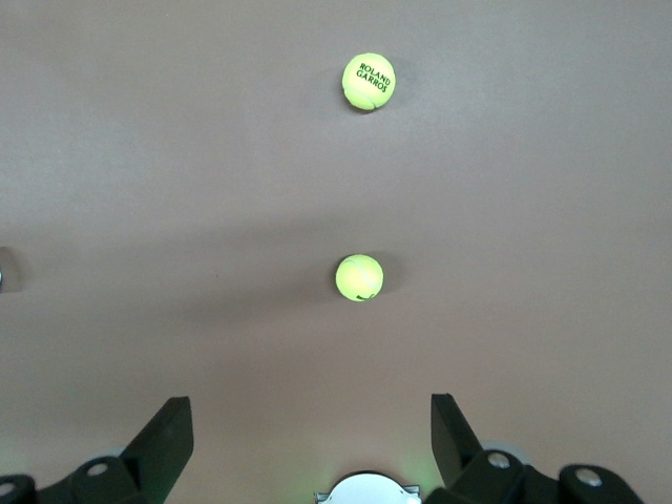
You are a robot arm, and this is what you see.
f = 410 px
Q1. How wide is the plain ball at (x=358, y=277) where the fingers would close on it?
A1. Looks like 6.8 centimeters.

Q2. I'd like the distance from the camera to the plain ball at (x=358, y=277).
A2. 56.2 centimeters or so.

